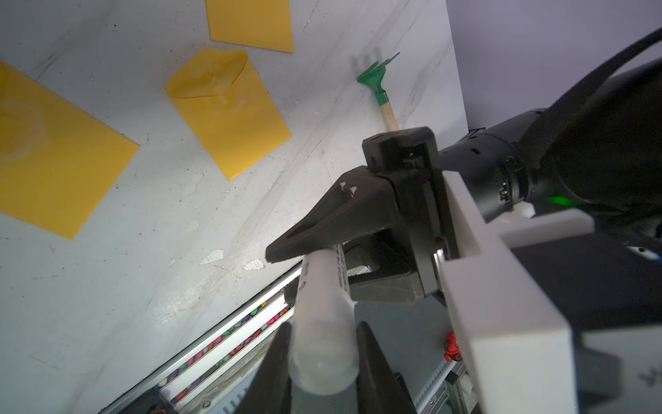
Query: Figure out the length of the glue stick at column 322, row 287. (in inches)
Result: 2.4 inches
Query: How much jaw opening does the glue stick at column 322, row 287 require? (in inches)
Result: 1.0 inches
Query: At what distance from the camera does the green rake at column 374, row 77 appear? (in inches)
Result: 16.2 inches
